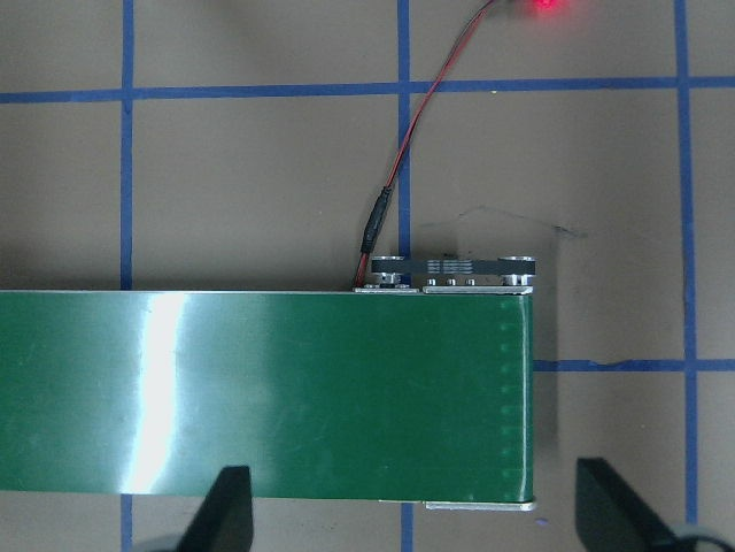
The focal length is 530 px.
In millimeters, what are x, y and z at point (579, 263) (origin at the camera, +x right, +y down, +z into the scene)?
(175, -10, 448)

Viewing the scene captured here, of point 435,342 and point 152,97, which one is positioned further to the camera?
point 152,97

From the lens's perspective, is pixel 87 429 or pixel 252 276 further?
pixel 252 276

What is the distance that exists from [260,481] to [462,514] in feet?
0.577

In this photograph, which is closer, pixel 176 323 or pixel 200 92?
pixel 176 323

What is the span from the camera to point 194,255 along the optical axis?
0.458 metres

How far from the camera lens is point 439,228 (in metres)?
0.452

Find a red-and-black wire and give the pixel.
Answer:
(418,116)

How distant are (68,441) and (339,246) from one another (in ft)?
0.835

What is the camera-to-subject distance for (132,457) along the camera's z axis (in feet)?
1.290

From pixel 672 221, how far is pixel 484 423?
9.39 inches

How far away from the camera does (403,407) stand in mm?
384

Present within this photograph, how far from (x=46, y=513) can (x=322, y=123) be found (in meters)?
0.414

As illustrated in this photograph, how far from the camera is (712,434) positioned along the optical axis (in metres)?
0.442

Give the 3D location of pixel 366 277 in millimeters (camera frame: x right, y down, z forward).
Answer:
(-4, 2, 452)

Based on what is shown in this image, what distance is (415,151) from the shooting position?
1.487 feet

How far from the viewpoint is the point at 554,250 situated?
44.8 cm

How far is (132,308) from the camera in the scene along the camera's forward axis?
1.294ft
